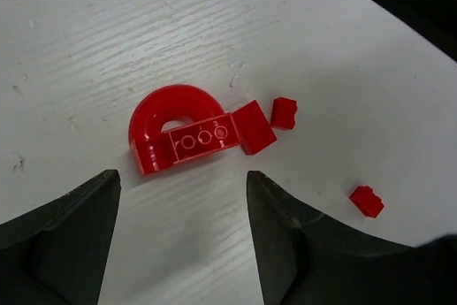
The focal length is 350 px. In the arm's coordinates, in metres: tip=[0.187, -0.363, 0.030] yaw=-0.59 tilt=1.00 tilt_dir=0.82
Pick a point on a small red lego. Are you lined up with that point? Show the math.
Small red lego: pixel (370, 205)
Going straight down, the gripper lands at: (177, 177)
Offset right in the image ≈ 0.109 m
Offset up in the image ≈ -0.016 m
Image right, in the arm's axes = (cos(yaw), sin(yaw)) = (cos(-0.59), sin(-0.59)) = (0.831, -0.556)
Image up, in the arm's axes = (-sin(yaw), cos(yaw)) = (0.556, 0.831)
Move = offset right * image right + offset up * image up = 0.109 * (0.831, -0.556) + (-0.016) * (0.556, 0.831) = (0.082, -0.074) m
New position = tip + move = (0.187, -0.363) + (0.082, -0.074) = (0.269, -0.437) m
Length of the move = sqrt(0.082^2 + (-0.074)^2) = 0.110 m
Lined up (within 0.02 m)? 0.110 >= 0.02, so no
